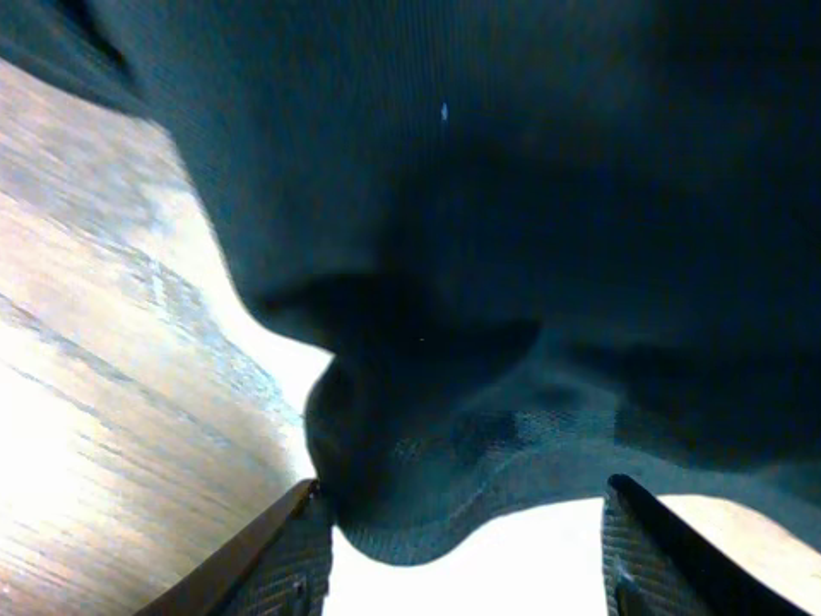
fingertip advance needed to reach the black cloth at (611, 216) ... 2.4 cm
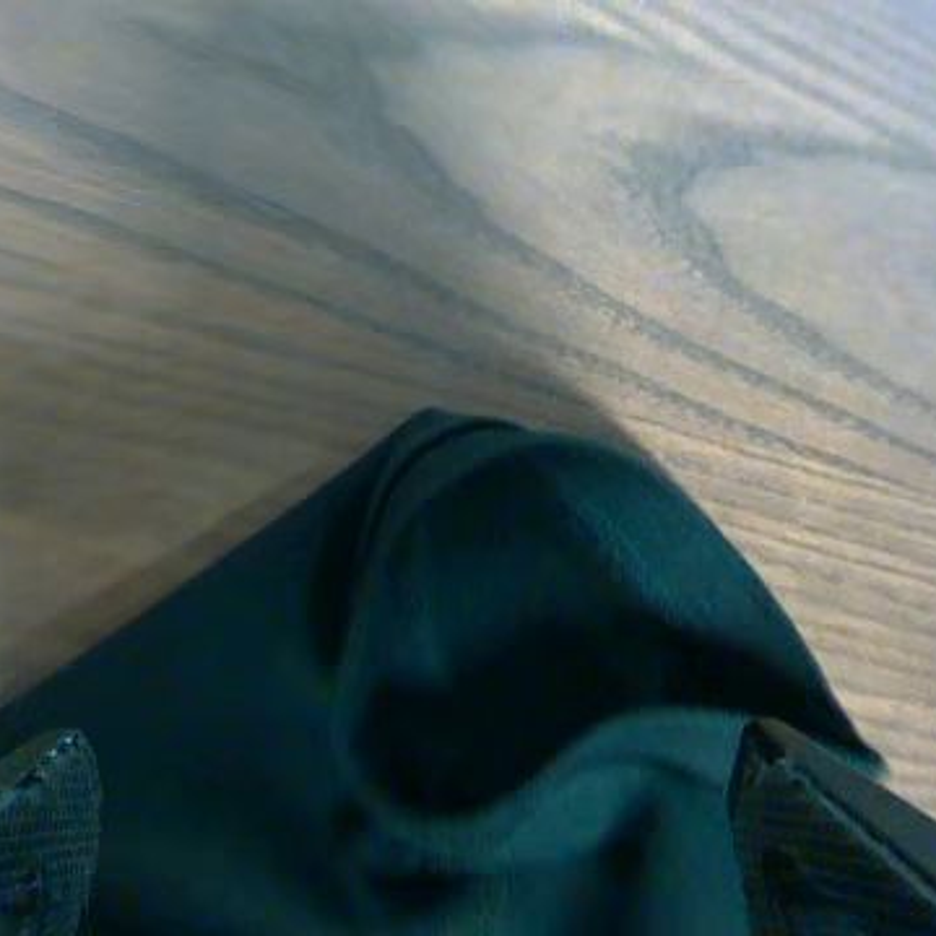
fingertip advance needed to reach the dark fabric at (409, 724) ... 5.8 cm
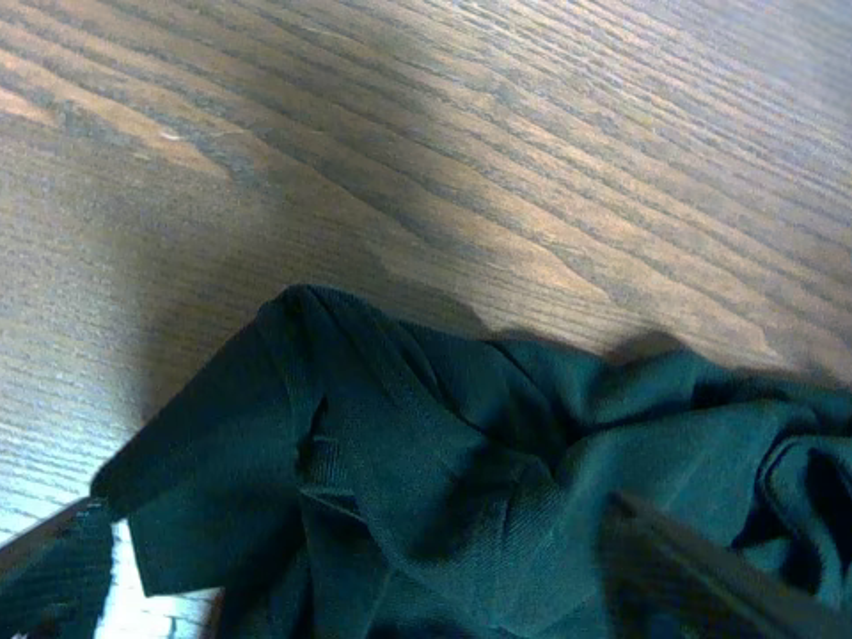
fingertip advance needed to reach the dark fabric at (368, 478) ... 7.7 cm
